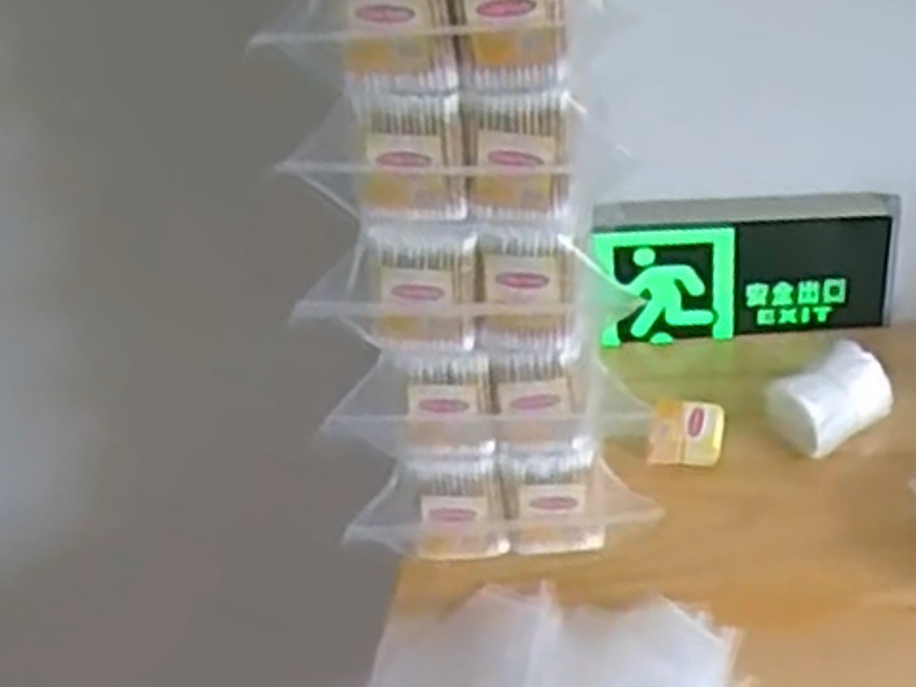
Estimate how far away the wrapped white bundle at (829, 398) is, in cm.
85.6
